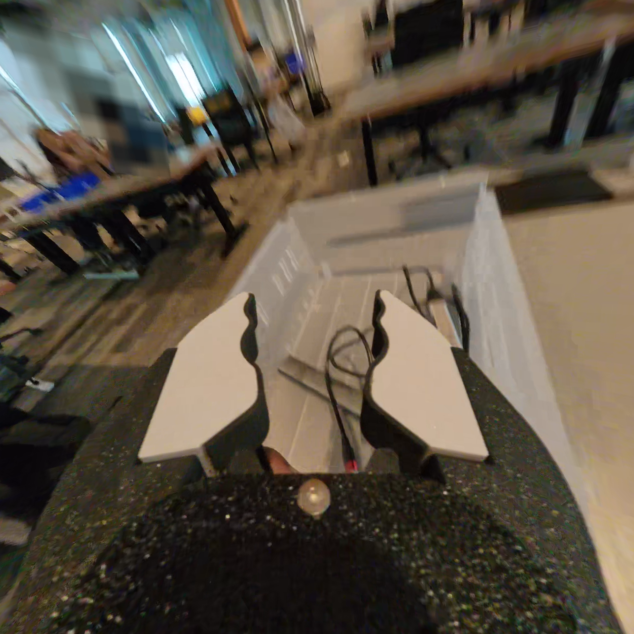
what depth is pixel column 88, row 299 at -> 2538 millimetres
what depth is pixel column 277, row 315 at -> 287 millimetres
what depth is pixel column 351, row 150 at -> 3255 millimetres
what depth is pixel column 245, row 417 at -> 68 millimetres
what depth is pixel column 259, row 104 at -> 3346 millimetres
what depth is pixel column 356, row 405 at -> 238 millimetres
